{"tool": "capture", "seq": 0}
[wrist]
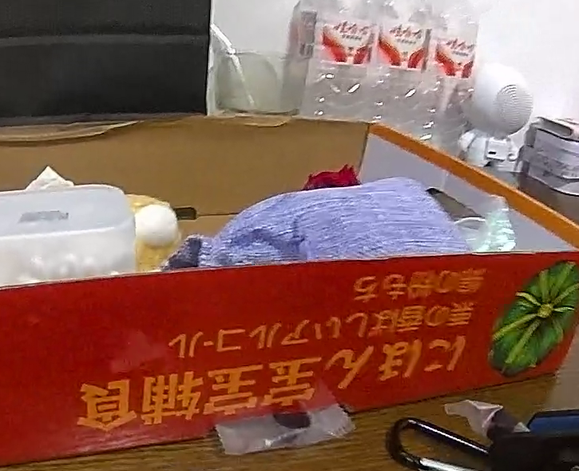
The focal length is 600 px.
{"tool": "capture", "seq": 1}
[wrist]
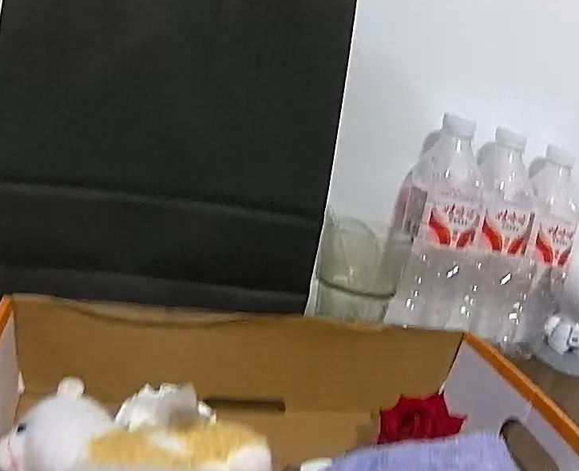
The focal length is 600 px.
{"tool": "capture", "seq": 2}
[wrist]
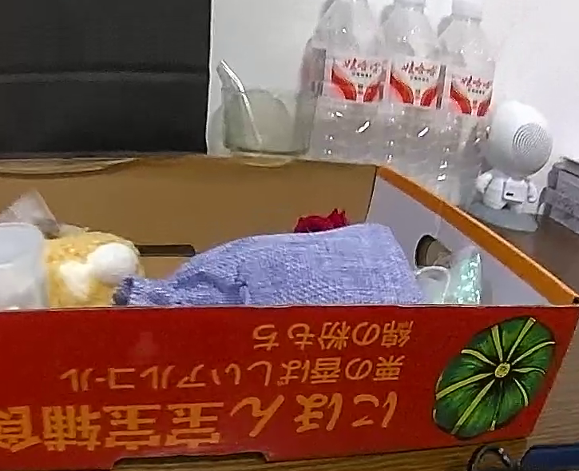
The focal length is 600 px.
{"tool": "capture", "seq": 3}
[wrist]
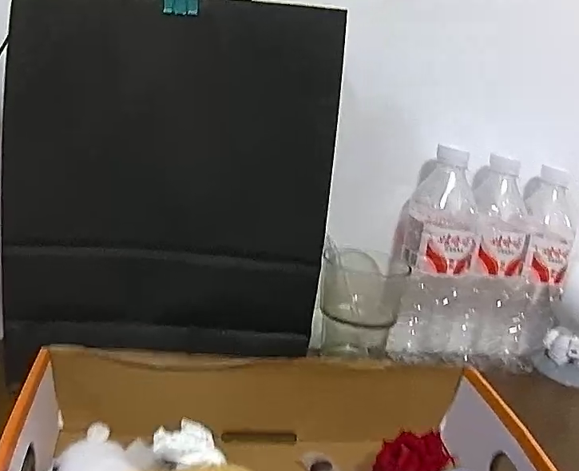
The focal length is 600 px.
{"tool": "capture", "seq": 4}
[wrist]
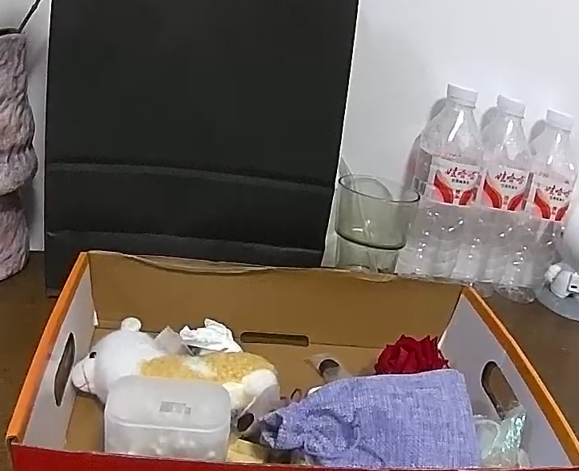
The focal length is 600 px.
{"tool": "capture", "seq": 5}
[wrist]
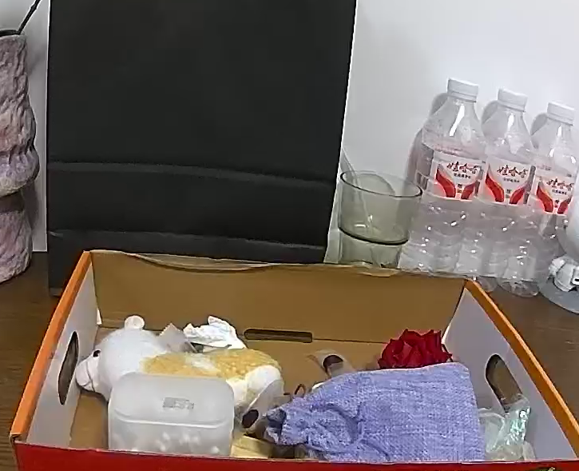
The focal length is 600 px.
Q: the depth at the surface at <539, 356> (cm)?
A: 56.1 cm, roughly.
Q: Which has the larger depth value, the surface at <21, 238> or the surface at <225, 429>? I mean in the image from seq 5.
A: That would be the surface at <21, 238>.
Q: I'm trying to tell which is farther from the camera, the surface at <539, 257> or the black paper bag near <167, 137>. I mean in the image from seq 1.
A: The surface at <539, 257> is further.
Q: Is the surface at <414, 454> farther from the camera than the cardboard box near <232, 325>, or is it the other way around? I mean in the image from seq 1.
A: The cardboard box near <232, 325> is more distant.
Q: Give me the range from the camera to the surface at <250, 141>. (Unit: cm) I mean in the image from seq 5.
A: Somewhere near 51.5 cm.
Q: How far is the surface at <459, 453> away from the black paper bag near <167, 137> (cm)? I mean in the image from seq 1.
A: Close to 28.9 cm.
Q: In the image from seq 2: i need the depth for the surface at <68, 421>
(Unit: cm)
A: It's 19.2 cm away.
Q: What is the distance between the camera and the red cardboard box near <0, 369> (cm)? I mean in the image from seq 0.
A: About 16.1 cm from the camera.
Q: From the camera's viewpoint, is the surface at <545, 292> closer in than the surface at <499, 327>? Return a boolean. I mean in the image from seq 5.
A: False
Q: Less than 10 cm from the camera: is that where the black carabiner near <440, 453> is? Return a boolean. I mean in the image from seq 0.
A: False
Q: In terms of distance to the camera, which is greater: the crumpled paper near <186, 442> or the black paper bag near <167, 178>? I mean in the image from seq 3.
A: My answer is the black paper bag.
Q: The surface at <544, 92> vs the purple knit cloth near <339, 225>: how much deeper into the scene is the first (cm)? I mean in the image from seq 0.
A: Roughly 46.5 cm.
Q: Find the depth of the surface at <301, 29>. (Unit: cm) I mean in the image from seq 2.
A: About 57.7 cm.
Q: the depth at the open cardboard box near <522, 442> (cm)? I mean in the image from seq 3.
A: I'd estimate 37.3 cm.
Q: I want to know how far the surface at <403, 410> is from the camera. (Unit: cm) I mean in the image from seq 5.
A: 34.2 cm from the camera.
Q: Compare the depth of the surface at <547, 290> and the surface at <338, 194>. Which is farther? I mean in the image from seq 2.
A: the surface at <338, 194>
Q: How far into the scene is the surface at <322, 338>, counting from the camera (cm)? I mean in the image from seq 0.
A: I'd say 20.8 cm.
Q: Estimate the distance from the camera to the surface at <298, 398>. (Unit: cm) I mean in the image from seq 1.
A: The depth is 41.6 cm.
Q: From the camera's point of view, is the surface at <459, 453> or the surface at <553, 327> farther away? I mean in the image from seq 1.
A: the surface at <553, 327>
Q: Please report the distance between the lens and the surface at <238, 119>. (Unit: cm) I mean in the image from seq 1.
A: It's about 43.0 cm away.
